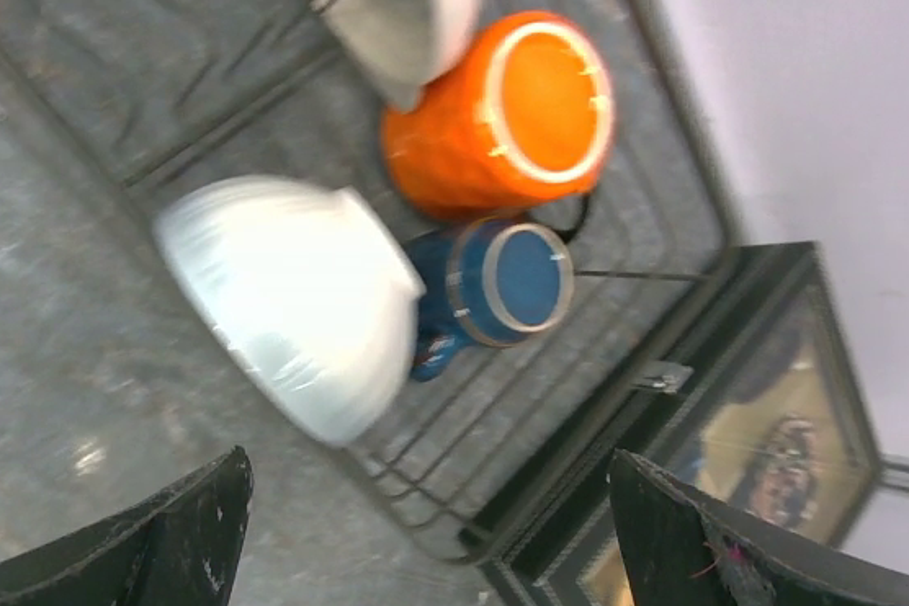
If you were aiming the camera, would you swing it right or left to put the white bowl at (300,281) dead centre?
left
Suppose a fan blew on the white bowl at (300,281) from the side that faces the centre of the picture. Which way would it get pushed, right or left?
left
Swinging the camera left or right: which one points it more away from the dish rack at (183,89)?
right
